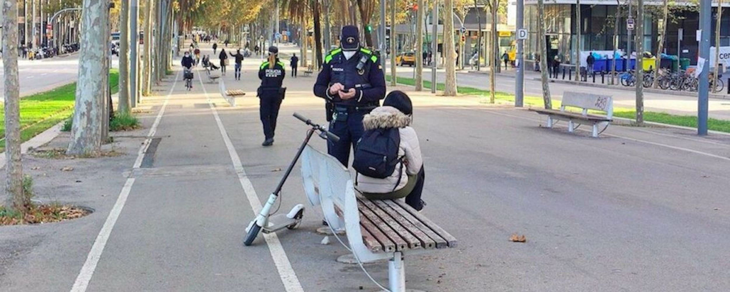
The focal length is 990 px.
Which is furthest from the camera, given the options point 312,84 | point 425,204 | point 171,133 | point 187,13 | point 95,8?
point 187,13

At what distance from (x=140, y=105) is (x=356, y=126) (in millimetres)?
23061

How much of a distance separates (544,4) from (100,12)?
199ft

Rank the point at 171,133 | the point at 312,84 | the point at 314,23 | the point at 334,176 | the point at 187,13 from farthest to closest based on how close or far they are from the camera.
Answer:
the point at 187,13 > the point at 314,23 > the point at 312,84 > the point at 171,133 > the point at 334,176

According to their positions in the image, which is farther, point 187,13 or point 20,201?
point 187,13

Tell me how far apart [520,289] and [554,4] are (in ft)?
221

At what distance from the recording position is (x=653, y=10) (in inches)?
2596

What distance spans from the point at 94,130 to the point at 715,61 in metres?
31.9

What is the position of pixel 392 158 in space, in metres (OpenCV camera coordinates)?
(0.22, 0.10, 7.77)

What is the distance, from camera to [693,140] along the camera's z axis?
19.5m

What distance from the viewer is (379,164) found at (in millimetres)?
7738

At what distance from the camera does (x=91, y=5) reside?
16.0 meters

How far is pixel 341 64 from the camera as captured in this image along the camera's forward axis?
9.48 meters

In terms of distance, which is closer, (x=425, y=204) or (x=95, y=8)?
(x=425, y=204)

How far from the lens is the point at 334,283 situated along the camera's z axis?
7.33 metres

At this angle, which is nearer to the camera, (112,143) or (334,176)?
(334,176)

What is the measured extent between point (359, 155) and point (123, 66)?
59.2 feet

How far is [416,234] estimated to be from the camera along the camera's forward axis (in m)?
6.70

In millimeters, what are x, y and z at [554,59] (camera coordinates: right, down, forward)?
(12570, -5758, 65688)

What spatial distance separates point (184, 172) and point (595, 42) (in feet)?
207

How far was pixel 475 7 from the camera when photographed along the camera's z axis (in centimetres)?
6488

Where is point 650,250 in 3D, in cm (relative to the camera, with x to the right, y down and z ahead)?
(241, 89, 838)

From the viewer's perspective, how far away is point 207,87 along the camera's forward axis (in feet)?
146
